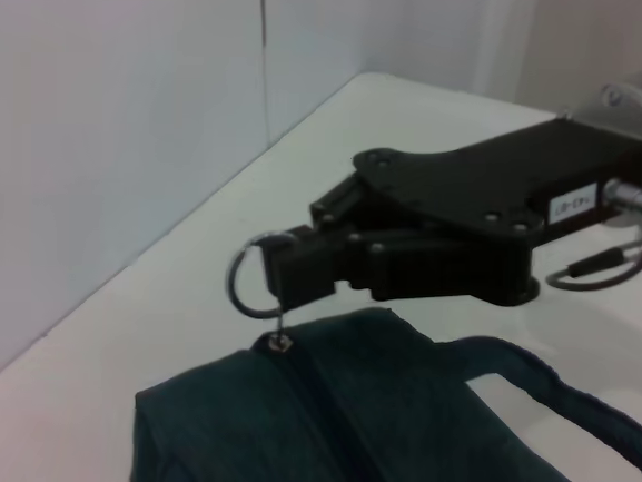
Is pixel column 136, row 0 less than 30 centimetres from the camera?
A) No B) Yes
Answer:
A
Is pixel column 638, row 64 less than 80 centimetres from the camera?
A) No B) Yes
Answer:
A
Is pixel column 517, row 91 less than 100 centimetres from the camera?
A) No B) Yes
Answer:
A
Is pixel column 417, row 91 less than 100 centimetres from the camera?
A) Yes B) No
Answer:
A
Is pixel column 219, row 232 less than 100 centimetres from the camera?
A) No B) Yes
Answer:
B
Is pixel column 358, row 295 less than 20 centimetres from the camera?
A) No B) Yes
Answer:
A
